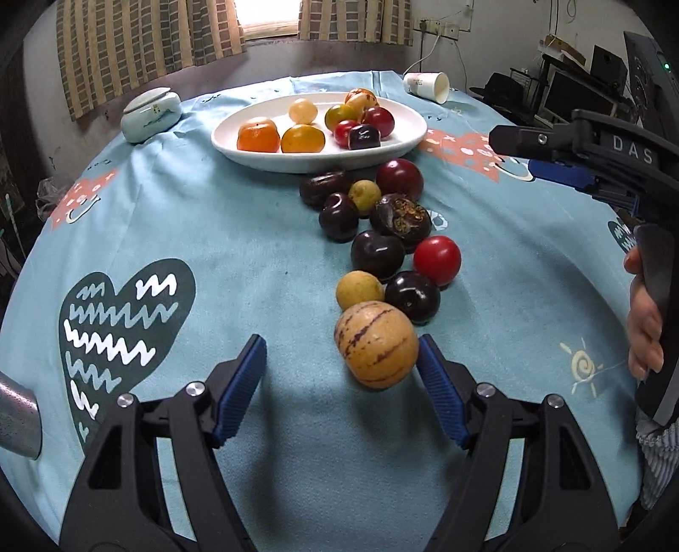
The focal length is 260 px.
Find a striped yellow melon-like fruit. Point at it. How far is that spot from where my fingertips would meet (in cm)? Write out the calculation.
Where the fingertips would meet: pixel (338, 337), depth ~ 13.1 cm
Striped yellow melon-like fruit: pixel (376, 338), depth ~ 9.9 cm
Ahead = object depth - fingertip depth = 9.9 - 13.1 = -3.2 cm
Right of the fingertips ~ 1.5 cm
Down from the fingertips ~ -0.8 cm
Total distance = sqrt(ahead**2 + right**2 + down**2) = sqrt((-3.2)**2 + 1.5**2 + (-0.8)**2) = 3.6 cm
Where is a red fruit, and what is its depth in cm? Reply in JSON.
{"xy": [437, 257], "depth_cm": 14.8}
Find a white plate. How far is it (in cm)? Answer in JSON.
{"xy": [300, 163], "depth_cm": 19.9}
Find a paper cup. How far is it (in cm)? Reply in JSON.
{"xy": [432, 87], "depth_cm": 40.1}
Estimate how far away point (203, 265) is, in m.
0.170
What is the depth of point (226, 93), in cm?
45.2
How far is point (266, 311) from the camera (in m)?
0.149
